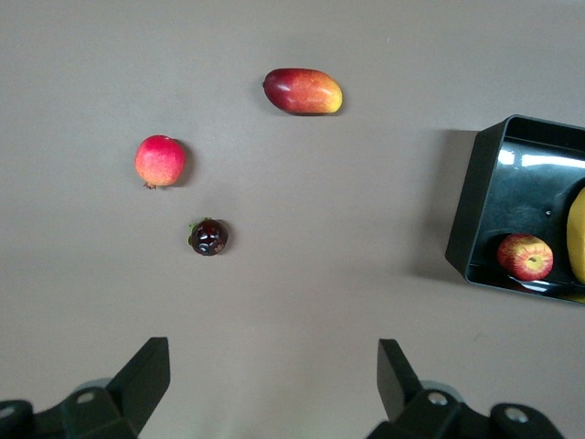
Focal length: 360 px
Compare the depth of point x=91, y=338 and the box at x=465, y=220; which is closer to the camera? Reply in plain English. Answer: It's the box at x=465, y=220.
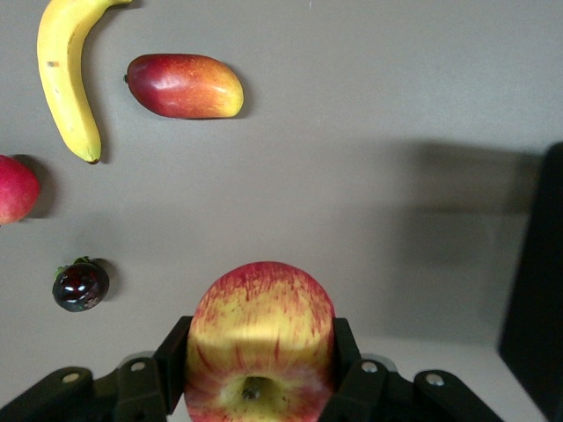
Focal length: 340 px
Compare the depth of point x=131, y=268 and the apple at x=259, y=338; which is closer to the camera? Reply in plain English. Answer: It's the apple at x=259, y=338.
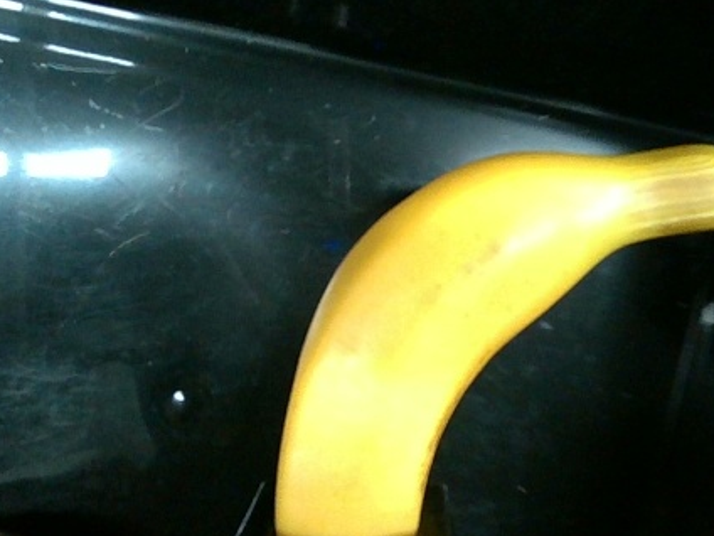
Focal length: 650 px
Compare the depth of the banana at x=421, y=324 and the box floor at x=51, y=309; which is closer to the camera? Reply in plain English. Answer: It's the banana.
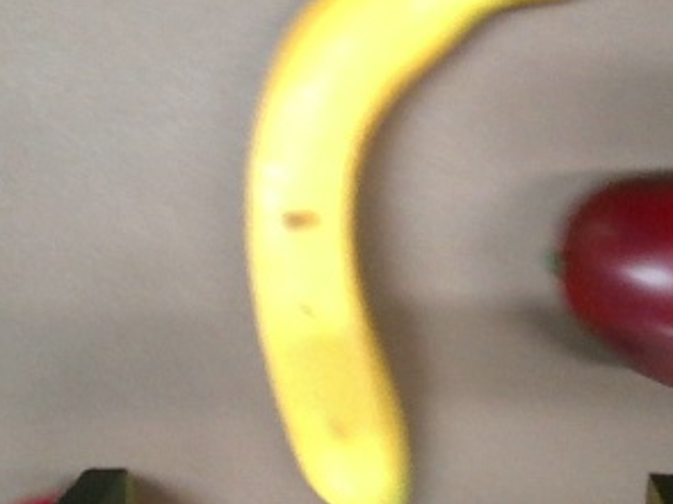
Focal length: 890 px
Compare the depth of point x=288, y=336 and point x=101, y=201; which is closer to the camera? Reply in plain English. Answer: It's point x=288, y=336.
